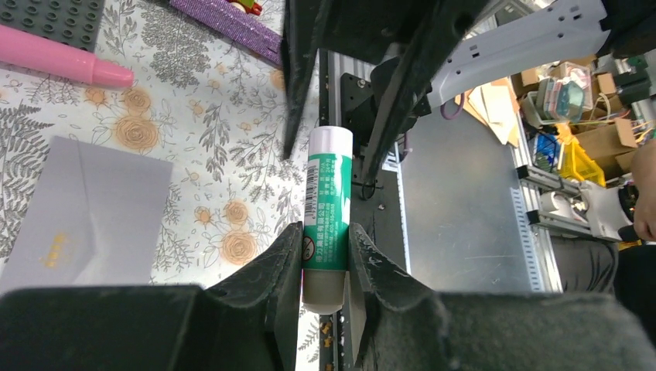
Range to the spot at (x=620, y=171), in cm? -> 272.4cm
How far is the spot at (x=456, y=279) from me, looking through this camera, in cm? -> 56.3cm
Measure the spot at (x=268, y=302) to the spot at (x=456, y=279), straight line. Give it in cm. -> 55.8cm
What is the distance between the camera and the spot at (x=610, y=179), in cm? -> 279.2cm
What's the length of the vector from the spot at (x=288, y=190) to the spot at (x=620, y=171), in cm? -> 336.0cm
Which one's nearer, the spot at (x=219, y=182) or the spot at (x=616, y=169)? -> the spot at (x=219, y=182)
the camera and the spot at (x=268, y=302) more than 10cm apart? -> no
